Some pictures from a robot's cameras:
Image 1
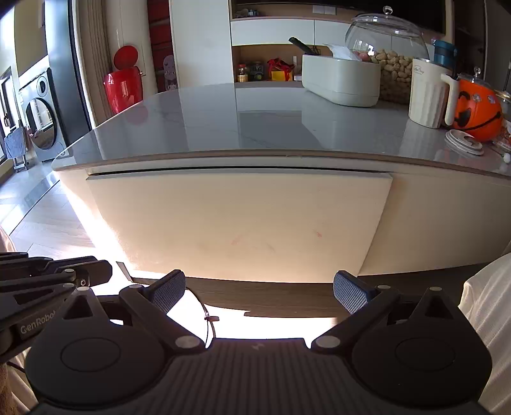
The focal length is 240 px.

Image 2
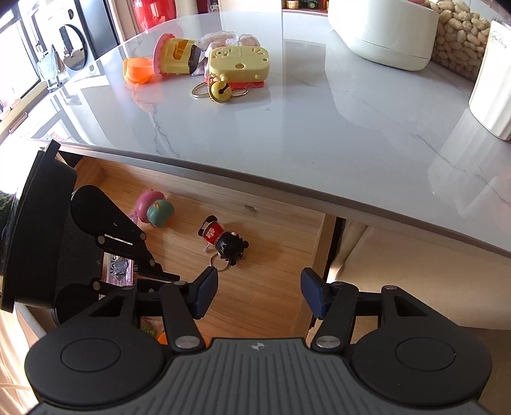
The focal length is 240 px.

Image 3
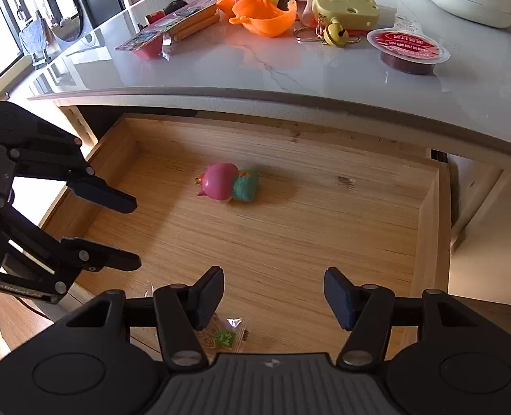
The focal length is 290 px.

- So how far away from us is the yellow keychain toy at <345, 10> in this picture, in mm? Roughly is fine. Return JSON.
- {"result_mm": 193}
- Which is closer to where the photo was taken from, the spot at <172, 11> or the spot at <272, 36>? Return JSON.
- {"result": "spot at <272, 36>"}
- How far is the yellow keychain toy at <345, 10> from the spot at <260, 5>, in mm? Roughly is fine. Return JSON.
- {"result_mm": 80}
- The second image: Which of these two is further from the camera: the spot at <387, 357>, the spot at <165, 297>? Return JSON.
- {"result": "spot at <165, 297>"}
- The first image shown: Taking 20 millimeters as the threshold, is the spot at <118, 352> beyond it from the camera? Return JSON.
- {"result": true}
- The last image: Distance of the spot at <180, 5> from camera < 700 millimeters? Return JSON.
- {"result": true}
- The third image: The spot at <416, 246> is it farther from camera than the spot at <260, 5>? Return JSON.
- {"result": true}
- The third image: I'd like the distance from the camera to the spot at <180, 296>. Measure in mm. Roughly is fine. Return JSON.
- {"result_mm": 96}
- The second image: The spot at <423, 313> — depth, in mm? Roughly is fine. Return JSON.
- {"result_mm": 63}
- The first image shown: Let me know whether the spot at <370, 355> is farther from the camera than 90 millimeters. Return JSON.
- {"result": false}
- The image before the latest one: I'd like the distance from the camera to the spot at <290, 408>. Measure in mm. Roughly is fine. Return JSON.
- {"result_mm": 37}
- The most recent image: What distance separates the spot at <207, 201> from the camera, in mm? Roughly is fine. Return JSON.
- {"result_mm": 381}
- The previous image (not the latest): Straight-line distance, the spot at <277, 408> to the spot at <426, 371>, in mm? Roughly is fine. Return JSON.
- {"result_mm": 38}
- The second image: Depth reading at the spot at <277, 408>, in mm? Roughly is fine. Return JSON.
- {"result_mm": 37}
